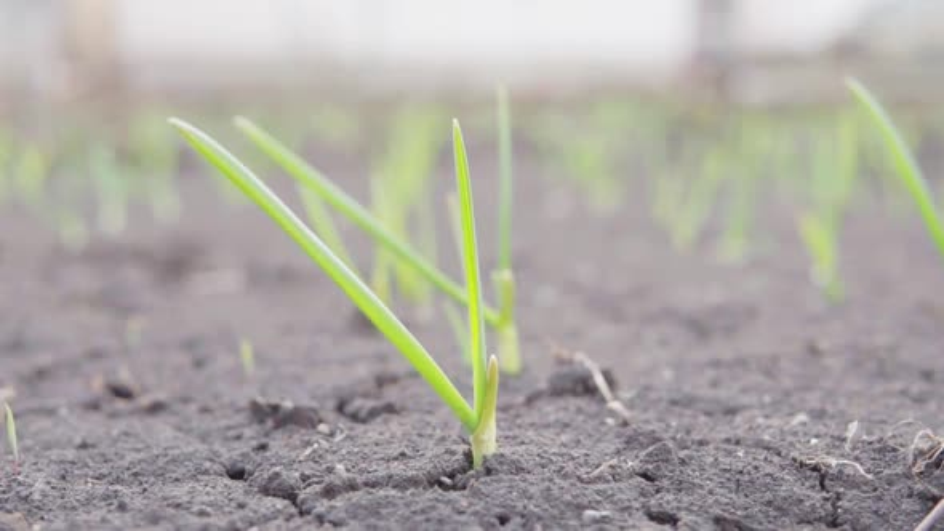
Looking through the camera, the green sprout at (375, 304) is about 0.408 meters away.
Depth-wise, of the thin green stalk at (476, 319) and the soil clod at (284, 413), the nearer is the thin green stalk.
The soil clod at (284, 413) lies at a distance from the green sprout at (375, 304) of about 0.106 meters.
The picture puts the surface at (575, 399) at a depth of 0.520 meters.
